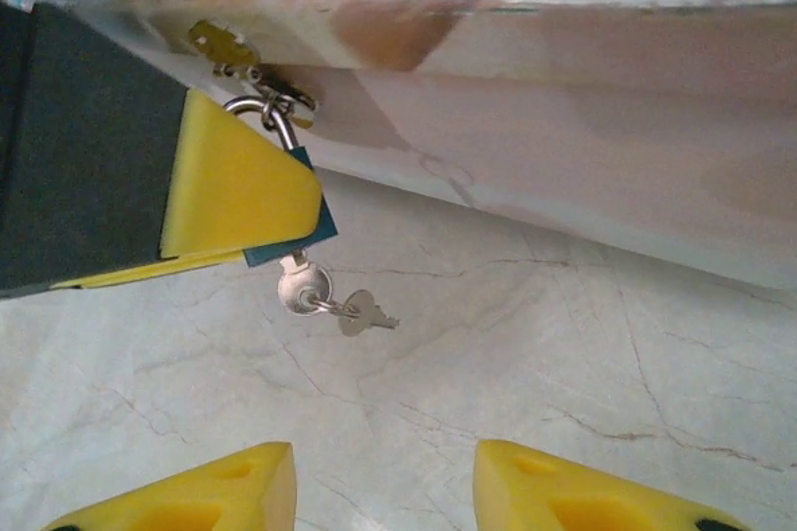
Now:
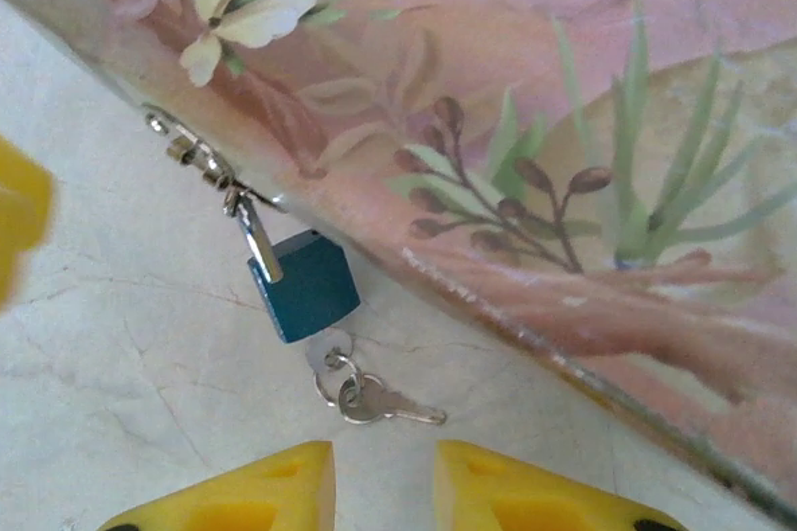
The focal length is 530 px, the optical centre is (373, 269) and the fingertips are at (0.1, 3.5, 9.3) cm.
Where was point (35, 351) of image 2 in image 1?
[202, 337]
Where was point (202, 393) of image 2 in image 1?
[314, 341]
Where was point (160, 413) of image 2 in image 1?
[288, 363]
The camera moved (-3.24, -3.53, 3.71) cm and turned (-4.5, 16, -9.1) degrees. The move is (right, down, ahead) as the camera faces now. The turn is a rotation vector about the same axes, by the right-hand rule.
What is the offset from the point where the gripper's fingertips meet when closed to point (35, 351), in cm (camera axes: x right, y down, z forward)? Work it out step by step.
Match in image 1: (202, 337)
Lens distortion: small
Corrected for the turn = (202, 337) rotated by (4.5, -16, 9.1) degrees = (12, 257)
Parallax in y = 257 − 351 = -94 px
Pixels from centre = 257 − 269 = -12 px
Depth = (focal length × move down − pixels from centre × move ahead) ÷ parallax = (530 × (-3.53) − (-12) × 3.71) ÷ (-94) = (-1870.9 − (-44.52)) ÷ (-94) = -1826.38 ÷ (-94) = 19.4 cm
Right of the camera ≈ -12.5 cm
Down from the camera ≈ 3.1 cm
From the fingertips = (right, down, depth) − fingertips = (-12.5, 3.1, 19.4) − (0.1, 3.5, 9.3) = (-12.6, -0.4, 10.1) cm
Would closing now pinch that exact spot? no
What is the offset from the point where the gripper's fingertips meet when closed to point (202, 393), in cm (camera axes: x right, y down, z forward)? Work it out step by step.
Match in image 1: (314, 341)
Lens distortion: small
Corrected for the turn = (314, 341) rotated by (4.5, -16, 9.1) degrees = (148, 279)
Parallax in y = 279 − 393 = -114 px
Pixels from centre = 279 − 269 = 10 px
Depth = (focal length × move down − pixels from centre × move ahead) ÷ parallax = (530 × (-3.53) − 10 × 3.71) ÷ (-114) = (-1870.9 − 37.1) ÷ (-114) = -1908 ÷ (-114) = 16.7 cm
Right of the camera = (x − centre x) × depth ÷ focal length = (202 − 373) × 16.7 ÷ 530 = -5.4 cm
Down from the camera = (y − centre y) × depth ÷ focal length = (393 − 269) × 16.7 ÷ 530 = 3.9 cm
From the fingertips = (right, down, depth) − fingertips = (-5.4, 3.9, 16.7) − (0.1, 3.5, 9.3) = (-5.5, 0.4, 7.4) cm
Would closing now pinch that exact spot? no
